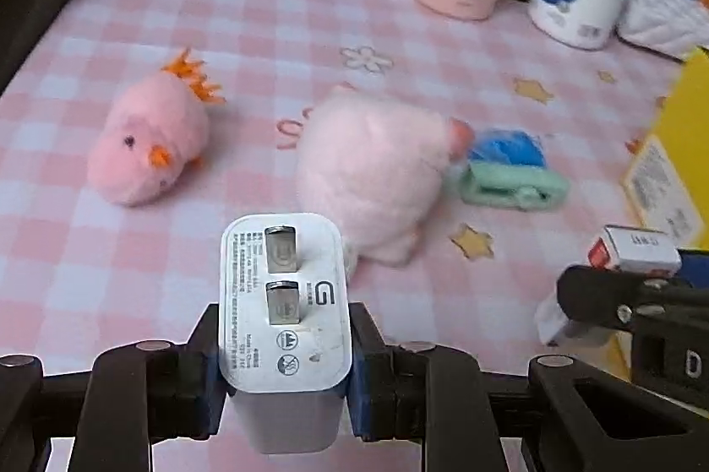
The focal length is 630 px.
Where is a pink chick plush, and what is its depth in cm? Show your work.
Position in the image: (155, 142)
Edges: (115, 98), (191, 164)
Size in pixels = √((191 − 115)² + (164 − 98)²) = 101 px
Physical size ≈ 5.5 cm
Depth = focal length × physical size ÷ size in pixels = 630 × 5.5 ÷ 101 = 34.3 cm
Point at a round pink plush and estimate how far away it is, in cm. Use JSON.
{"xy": [374, 167], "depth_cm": 28.9}
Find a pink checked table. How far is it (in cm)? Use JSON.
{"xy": [256, 7], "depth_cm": 53.0}
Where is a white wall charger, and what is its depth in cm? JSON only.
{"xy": [286, 328], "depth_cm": 11.8}
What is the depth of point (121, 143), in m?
0.311
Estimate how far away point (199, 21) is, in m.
0.498
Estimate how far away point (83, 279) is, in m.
0.292
